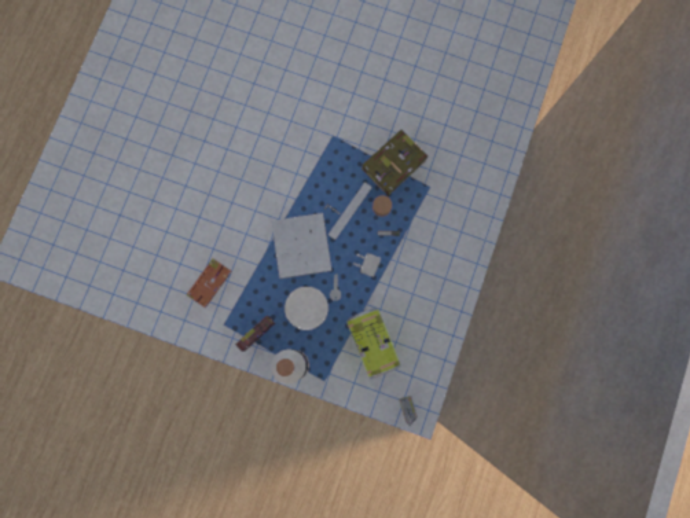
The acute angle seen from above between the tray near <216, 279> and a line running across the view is 56°.
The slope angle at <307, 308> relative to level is 0°.
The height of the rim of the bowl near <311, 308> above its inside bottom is 2 cm.
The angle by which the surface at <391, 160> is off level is 0°.
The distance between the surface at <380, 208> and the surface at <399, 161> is 10 cm.
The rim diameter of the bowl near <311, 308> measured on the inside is 8 cm.
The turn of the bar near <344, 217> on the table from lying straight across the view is 56°.
